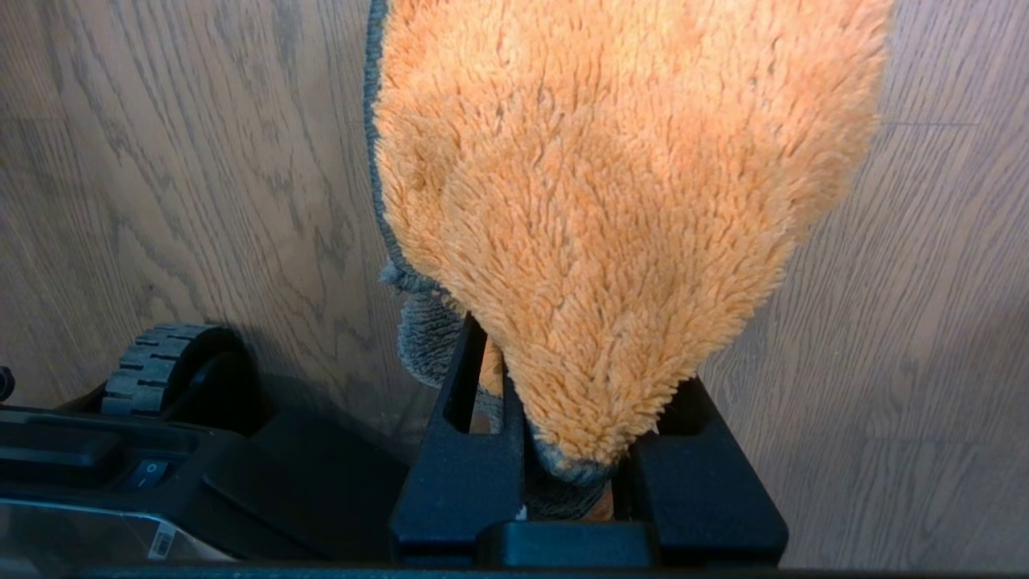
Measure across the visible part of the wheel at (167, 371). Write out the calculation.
Real span: about 6.3 cm
Endpoints: (142, 335), (182, 393)
Apparent span = sqrt((182 - 142)^2 + (393 - 335)^2) = 70 px
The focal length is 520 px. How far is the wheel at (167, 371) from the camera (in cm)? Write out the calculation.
Depth = focal length * real span / apparent span = 520 * 6.3 / 70 = 46.8 cm
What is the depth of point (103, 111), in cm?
44.2
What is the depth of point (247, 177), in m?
0.46
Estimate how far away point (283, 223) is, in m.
0.47
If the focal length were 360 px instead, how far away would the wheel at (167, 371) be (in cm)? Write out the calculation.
Depth = focal length * real span / apparent span = 360 * 6.3 / 70 = 32.4 cm
